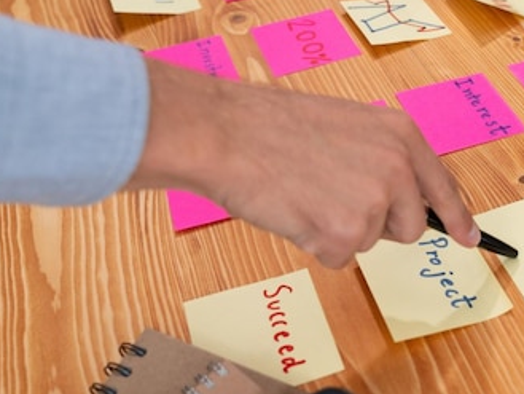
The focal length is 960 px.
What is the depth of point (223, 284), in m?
0.584
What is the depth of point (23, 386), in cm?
53.4
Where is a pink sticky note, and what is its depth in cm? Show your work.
Position in the image: (461, 114)
Edges: (403, 107), (523, 125)
Size in the image = sqrt((523 - 403)^2 + (125 - 107)^2) = 121 px
Real size: about 8.7 cm
Depth = focal length * real size / size in the image = 960 * 8.7 / 121 = 69.0 cm
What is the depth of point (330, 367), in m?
0.540
